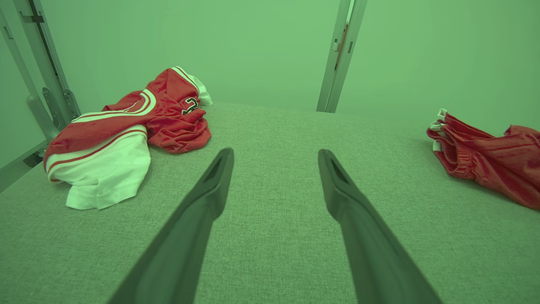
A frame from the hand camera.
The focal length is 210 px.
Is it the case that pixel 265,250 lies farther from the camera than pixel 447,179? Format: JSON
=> {"result": false}
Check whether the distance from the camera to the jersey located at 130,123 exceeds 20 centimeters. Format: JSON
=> {"result": true}
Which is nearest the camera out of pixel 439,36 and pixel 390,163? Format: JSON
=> {"result": "pixel 390,163"}
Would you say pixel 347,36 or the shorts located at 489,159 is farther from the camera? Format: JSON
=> {"result": "pixel 347,36"}
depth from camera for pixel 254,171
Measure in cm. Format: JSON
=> {"result_cm": 28}
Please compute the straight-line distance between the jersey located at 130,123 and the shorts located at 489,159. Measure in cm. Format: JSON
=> {"result_cm": 50}
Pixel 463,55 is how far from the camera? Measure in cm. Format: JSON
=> {"result_cm": 67}
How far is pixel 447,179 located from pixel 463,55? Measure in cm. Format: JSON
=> {"result_cm": 65}
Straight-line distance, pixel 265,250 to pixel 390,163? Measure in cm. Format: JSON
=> {"result_cm": 24}
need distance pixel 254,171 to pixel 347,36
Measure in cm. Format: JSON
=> {"result_cm": 61}
